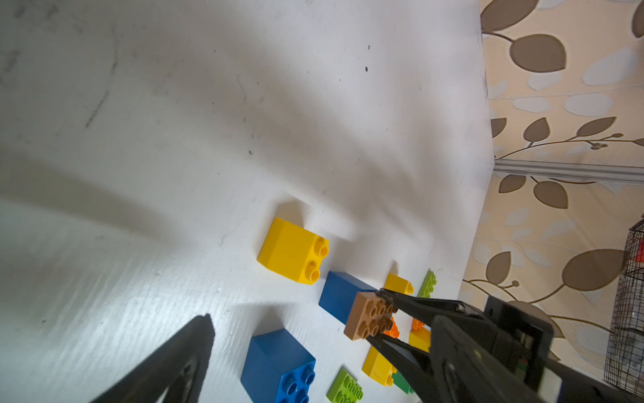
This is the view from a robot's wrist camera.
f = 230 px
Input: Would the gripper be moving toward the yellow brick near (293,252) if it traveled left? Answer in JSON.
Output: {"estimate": true}
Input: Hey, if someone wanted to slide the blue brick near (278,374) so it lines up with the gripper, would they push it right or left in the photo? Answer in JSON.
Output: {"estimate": "right"}
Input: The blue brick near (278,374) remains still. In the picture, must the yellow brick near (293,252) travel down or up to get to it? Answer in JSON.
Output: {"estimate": "down"}
